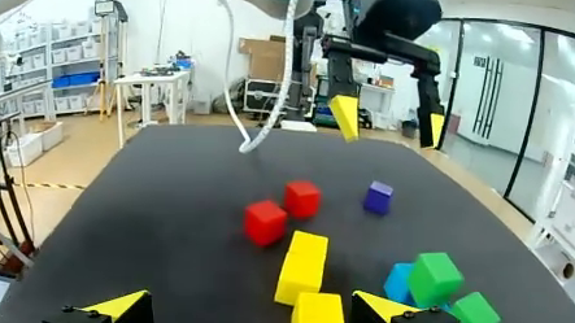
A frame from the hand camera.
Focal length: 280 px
Query: If the arm must approach the red cube at pixel (266, 221) from the side without crossing over the purple cube at pixel (378, 199) in the image, should it come from the right or left?
Result: Left.
Query: To get the green cube at pixel (436, 279) sharp after focusing on the purple cube at pixel (378, 199), would the focus have to move farther out?
Result: No.
Query: Which wording, closer to or farther from, turns 'the purple cube at pixel (378, 199) is ___ the lens than the green cube at pixel (436, 279)' into a correct statement?
Result: Farther from.
Query: Of the two ends of the x-interval covering the green cube at pixel (436, 279) and the red cube at pixel (266, 221), which, left or right, is set by the red cube at pixel (266, 221)?
Result: Left.
Query: Would it be wrong to say the purple cube at pixel (378, 199) is in the right half of the picture?
Result: No.
